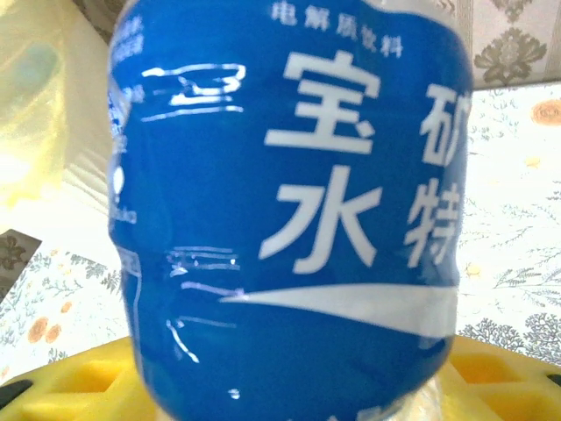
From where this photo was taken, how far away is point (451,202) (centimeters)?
About 6.6 centimeters.
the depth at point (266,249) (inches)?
Maybe 2.0 inches.
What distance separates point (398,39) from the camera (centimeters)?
The camera is 5.7 centimeters from point (398,39).
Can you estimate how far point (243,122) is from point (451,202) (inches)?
Best guess: 1.7 inches.
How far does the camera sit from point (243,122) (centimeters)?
Around 5.1 centimeters.
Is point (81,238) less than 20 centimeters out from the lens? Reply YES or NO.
NO
